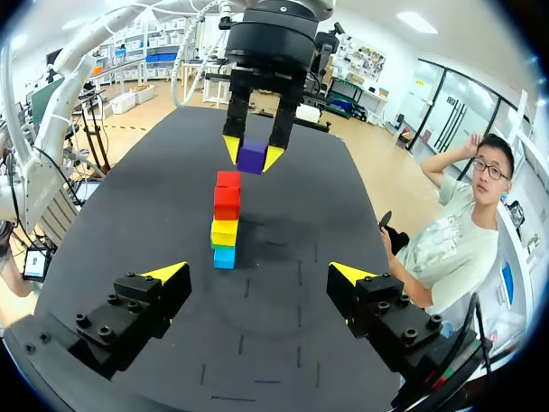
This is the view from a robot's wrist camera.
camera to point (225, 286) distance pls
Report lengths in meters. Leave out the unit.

0.259

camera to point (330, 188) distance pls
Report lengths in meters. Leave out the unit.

0.470

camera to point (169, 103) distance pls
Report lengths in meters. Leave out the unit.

2.193

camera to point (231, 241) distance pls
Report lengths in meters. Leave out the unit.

0.236

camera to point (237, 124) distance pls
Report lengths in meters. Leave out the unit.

0.198

